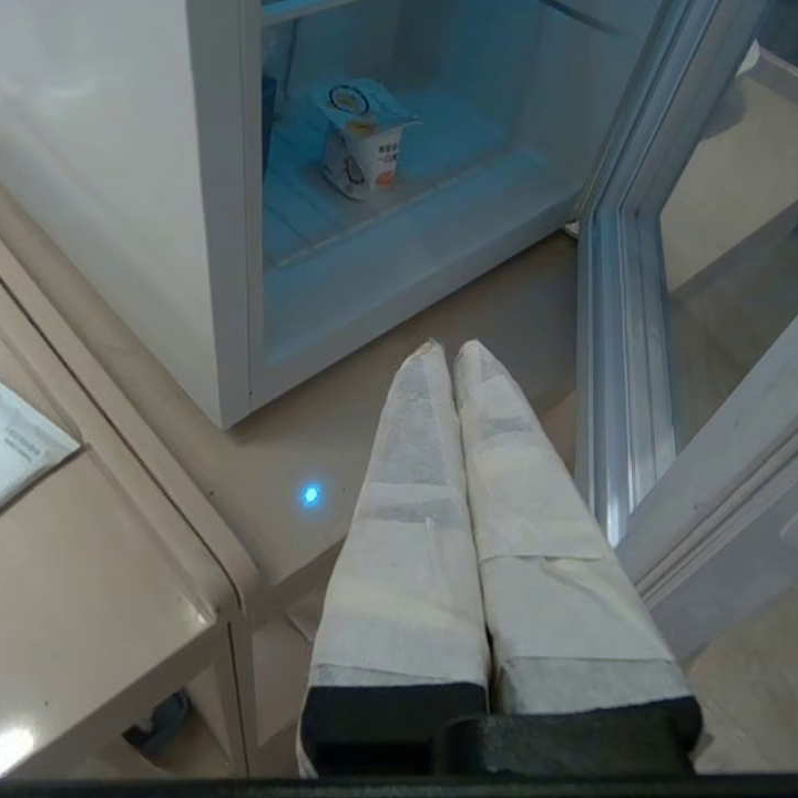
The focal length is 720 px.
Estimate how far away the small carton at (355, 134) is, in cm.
48.4
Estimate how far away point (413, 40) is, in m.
0.597
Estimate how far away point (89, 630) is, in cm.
37.3
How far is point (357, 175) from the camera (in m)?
0.500
